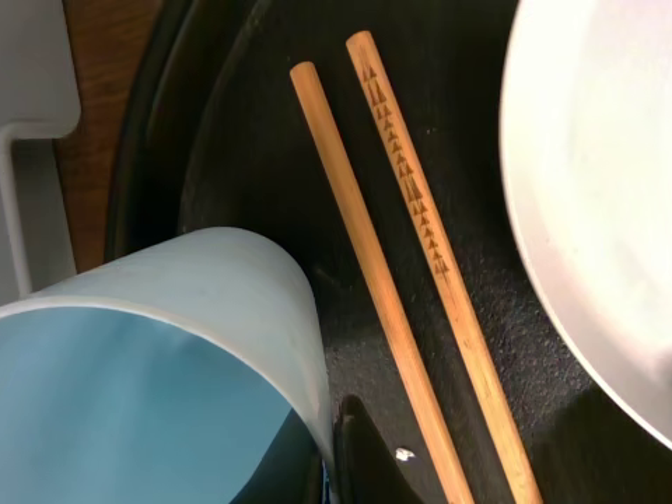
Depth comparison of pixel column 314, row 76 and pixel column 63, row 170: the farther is pixel column 63, row 170.
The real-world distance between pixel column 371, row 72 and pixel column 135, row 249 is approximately 10cm.
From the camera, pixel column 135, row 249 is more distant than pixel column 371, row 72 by 3cm.
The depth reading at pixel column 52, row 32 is 17cm.
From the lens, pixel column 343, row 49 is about 14cm away.
